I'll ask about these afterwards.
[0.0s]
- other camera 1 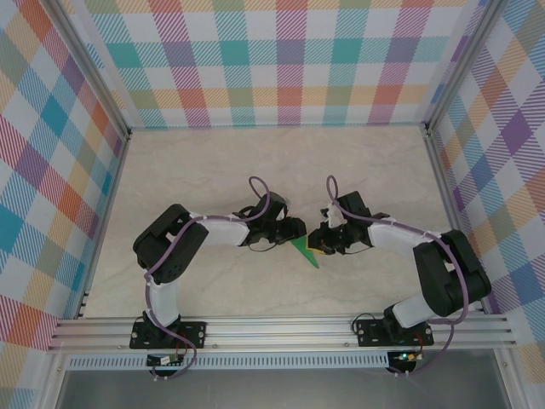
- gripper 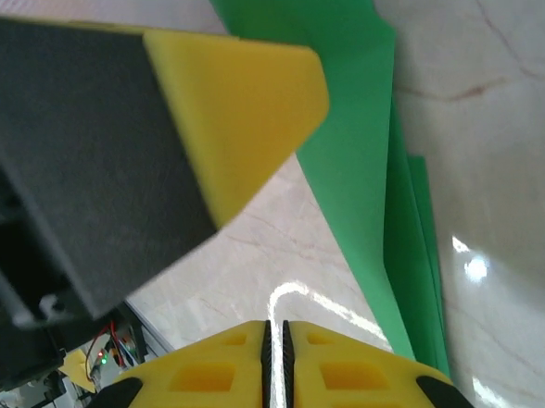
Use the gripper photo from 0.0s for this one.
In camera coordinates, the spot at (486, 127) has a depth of 8.6 cm.
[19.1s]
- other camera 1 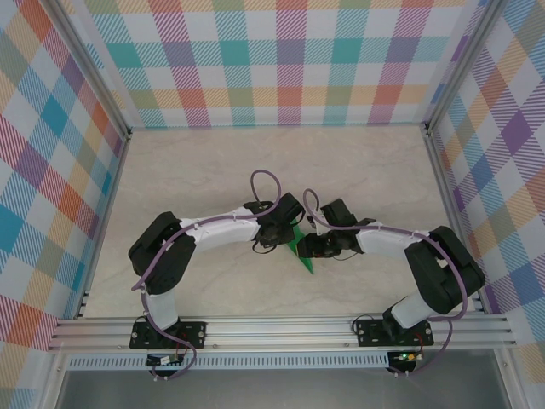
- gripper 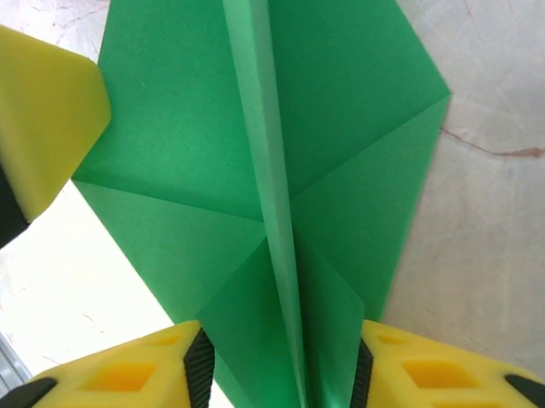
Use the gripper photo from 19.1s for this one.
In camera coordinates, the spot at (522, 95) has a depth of 7.2 cm.
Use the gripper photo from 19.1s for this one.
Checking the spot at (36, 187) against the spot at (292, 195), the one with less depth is the spot at (36, 187).
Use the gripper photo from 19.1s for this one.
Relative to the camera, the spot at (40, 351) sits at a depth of 24.2 cm.
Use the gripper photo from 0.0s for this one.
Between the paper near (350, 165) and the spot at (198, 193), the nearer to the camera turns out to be the spot at (198, 193).
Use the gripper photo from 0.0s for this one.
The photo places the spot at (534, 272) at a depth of 8.8 cm.
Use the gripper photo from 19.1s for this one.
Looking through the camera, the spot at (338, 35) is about 8.8 cm away.
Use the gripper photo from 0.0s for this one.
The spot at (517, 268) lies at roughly 9.1 cm from the camera.
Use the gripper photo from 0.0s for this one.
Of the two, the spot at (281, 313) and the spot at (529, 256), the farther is the spot at (281, 313).
